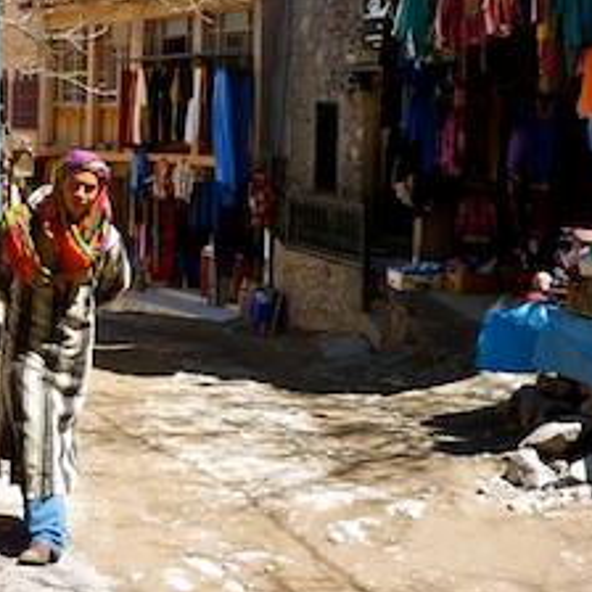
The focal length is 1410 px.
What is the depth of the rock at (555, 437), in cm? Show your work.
Edges: (521, 441), (580, 441)
Actual size ≈ 31.1 cm
Size in the image = 580 - 521 = 59 px
Distance from the camera = focal length * actual size / size in the image = 1410 * 31.1 / 59 = 743.2 cm
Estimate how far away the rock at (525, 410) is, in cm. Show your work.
Edges: (530, 384), (519, 436)
Actual size ≈ 31.9 cm
Size in the image = sqrt((530 - 519)^2 + (436 - 384)^2) = 53 px
Distance from the camera = focal length * actual size / size in the image = 1410 * 31.9 / 53 = 848.7 cm
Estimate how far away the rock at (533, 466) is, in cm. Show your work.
Edges: (504, 474), (557, 474)
Actual size ≈ 27.6 cm
Size in the image = 557 - 504 = 53 px
Distance from the camera = focal length * actual size / size in the image = 1410 * 27.6 / 53 = 734.3 cm
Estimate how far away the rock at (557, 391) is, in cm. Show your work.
Edges: (536, 385), (584, 395)
Actual size ≈ 29.4 cm
Size in the image = sqrt((584 - 536)^2 + (395 - 385)^2) = 49 px
Distance from the camera = focal length * actual size / size in the image = 1410 * 29.4 / 49 = 846.0 cm
